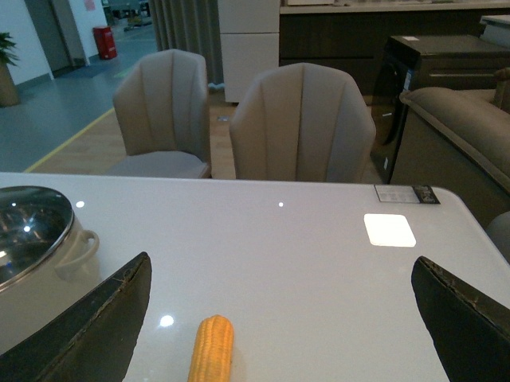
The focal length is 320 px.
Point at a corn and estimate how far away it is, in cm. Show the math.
Position in the image: (211, 350)
Opposite edges: (194, 347), (233, 352)
Size in the image = √((233 − 194)² + (352 − 347)²) = 39 px
True size ≈ 4.8 cm
Distance from the camera = focal length × true size / size in the image = 320 × 4.8 / 39 = 39.4 cm
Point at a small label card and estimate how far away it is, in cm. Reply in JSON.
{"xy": [407, 193], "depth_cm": 76.8}
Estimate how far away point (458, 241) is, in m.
0.627
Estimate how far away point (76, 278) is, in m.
0.423
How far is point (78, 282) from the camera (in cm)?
42.9
